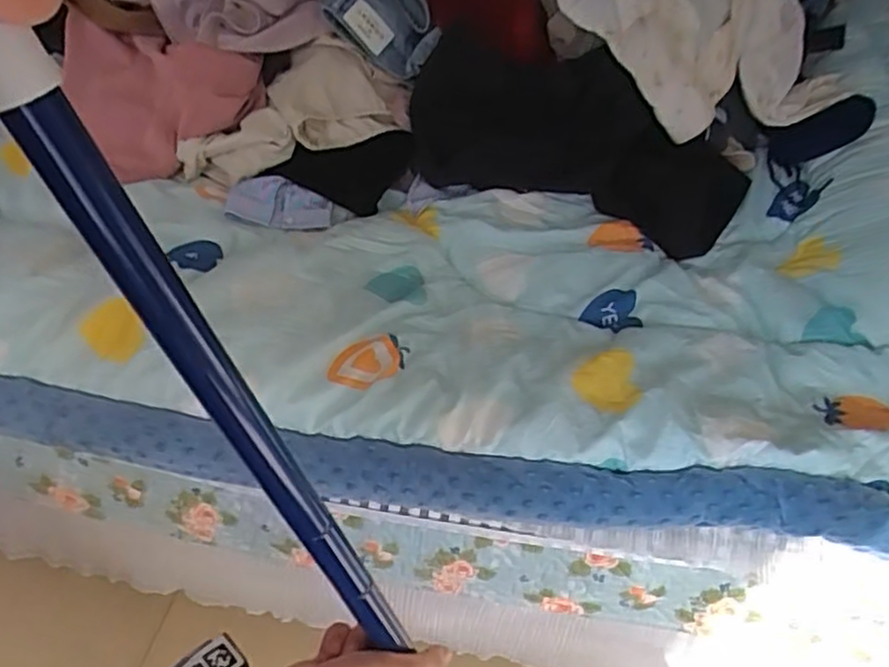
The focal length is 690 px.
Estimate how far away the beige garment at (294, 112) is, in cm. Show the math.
Edge pixels: (180, 175), (407, 90)
True size ~ 34.8 cm
Apparent size = sqrt((407 - 180)**2 + (175 - 90)**2) = 242 px
Distance = focal length * true size / apparent size = 690 * 34.8 / 242 = 99.2 cm
